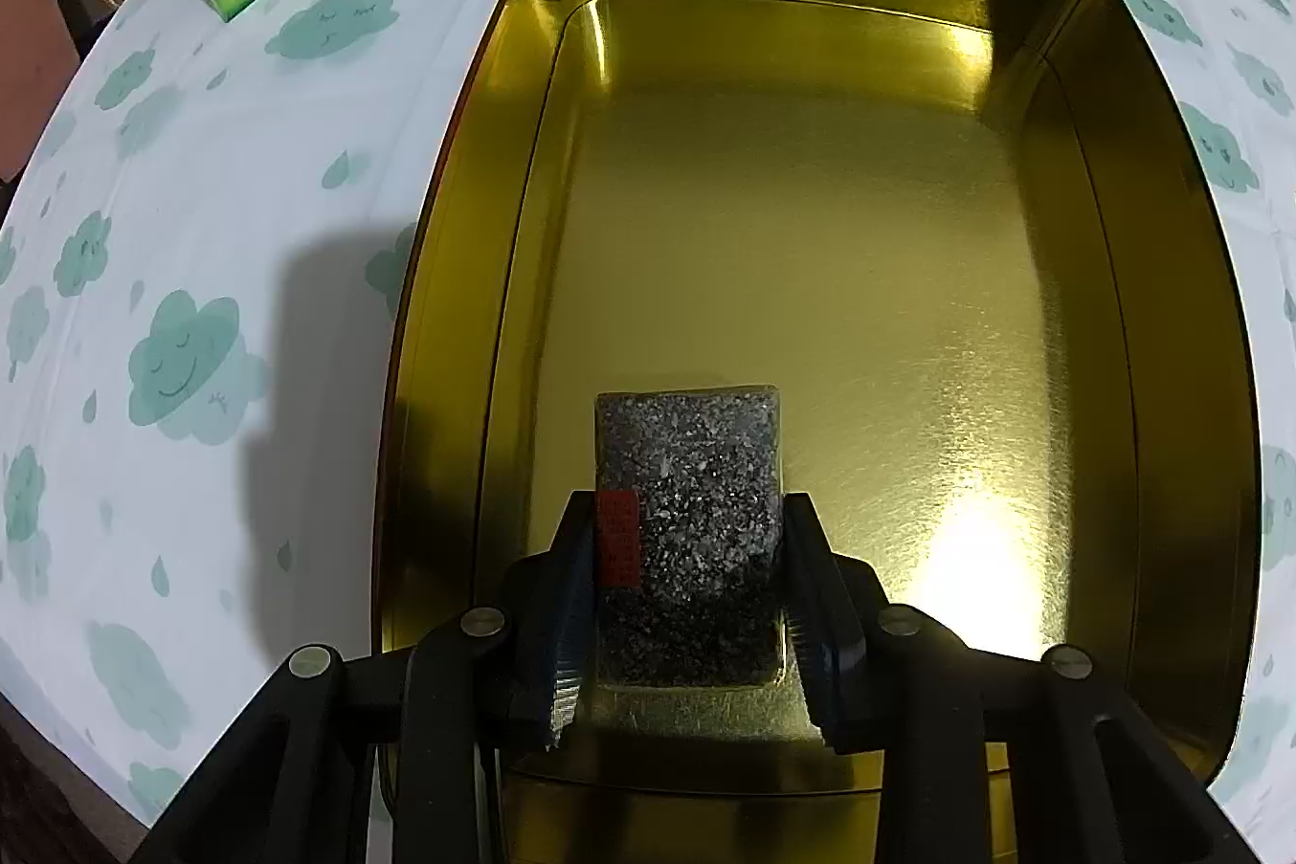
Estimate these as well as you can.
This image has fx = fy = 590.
Q: Would you mind estimating how wide the speckled packet is? (in centimeters) Return JSON.
A: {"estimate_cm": 3.3}
Q: Which is the more faraway one, the gold tin or the speckled packet? Return JSON.
A: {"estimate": "gold tin"}
